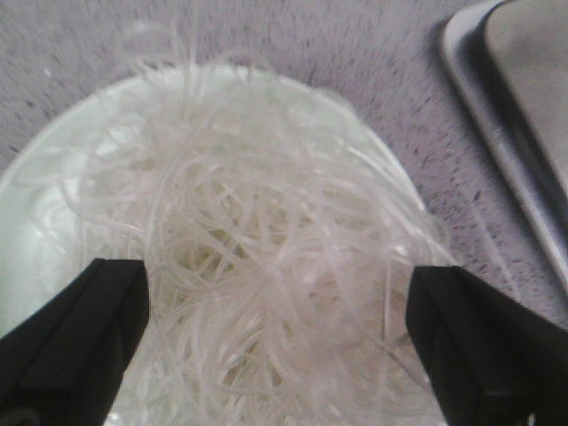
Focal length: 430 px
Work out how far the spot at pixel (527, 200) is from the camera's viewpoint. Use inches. 8
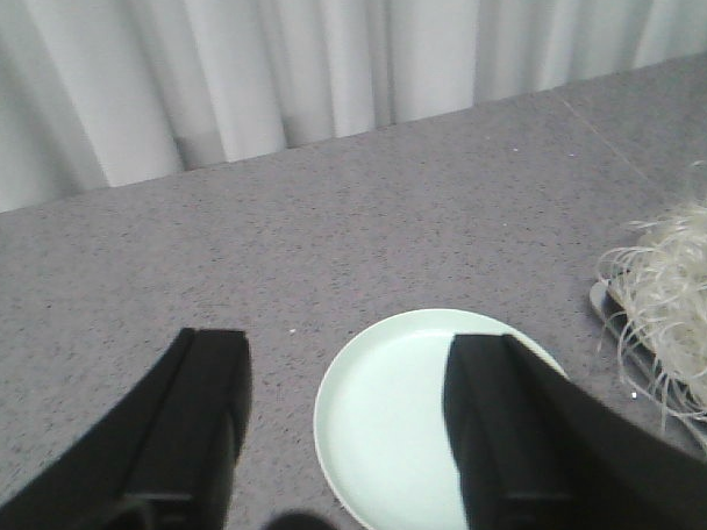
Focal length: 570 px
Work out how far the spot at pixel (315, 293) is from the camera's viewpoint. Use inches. 21
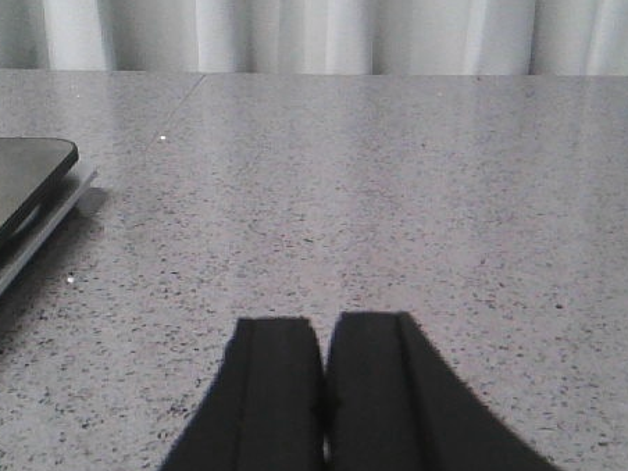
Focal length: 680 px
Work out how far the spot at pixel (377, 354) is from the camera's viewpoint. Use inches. 4
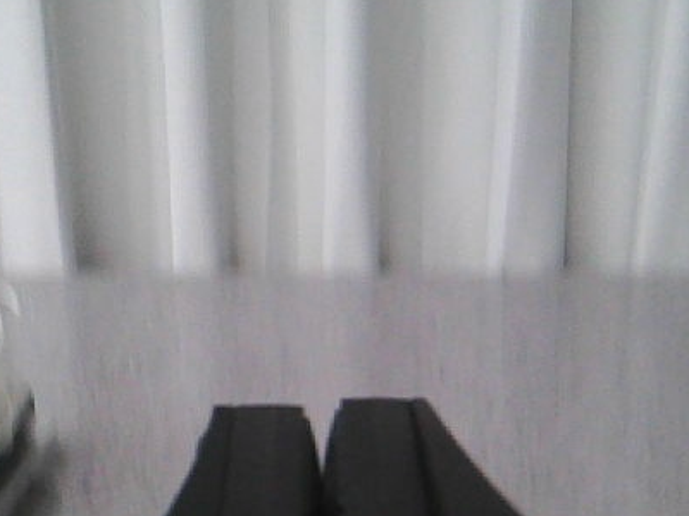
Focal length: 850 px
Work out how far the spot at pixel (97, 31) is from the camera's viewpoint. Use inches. 28
